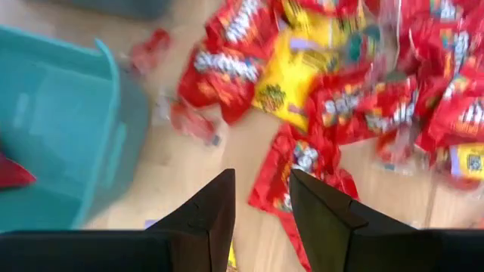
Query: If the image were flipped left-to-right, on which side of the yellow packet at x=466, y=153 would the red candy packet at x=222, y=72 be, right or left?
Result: right
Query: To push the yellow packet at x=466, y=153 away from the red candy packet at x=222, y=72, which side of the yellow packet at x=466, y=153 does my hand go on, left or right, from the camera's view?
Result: left
